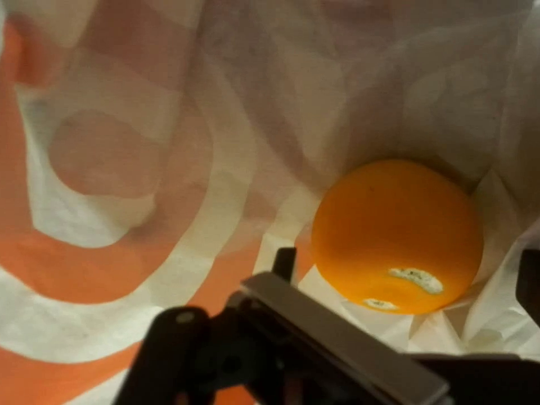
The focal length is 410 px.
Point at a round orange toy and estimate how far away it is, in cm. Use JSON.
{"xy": [395, 226], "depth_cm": 14.1}
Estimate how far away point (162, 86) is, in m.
0.15
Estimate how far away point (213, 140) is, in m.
0.16
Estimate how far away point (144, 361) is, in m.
0.09
